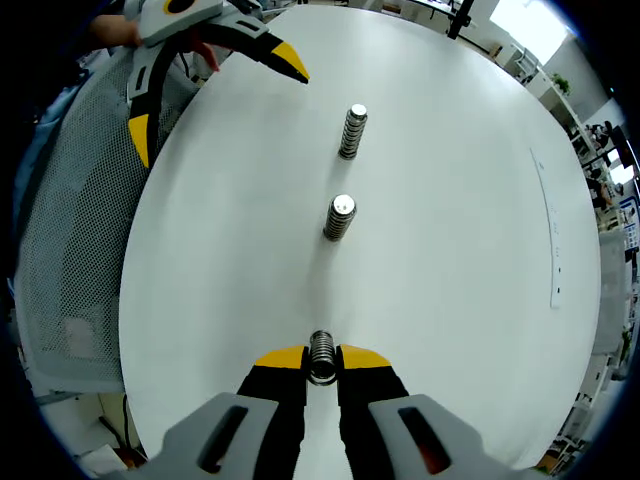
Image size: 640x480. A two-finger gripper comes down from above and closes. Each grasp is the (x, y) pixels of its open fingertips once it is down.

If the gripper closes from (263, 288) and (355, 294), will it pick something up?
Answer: No

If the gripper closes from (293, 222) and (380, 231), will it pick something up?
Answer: Yes

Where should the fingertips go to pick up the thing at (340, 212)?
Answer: [[312, 213], [363, 233]]

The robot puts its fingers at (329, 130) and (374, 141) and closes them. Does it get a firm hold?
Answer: Yes

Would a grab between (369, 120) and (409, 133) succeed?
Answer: No

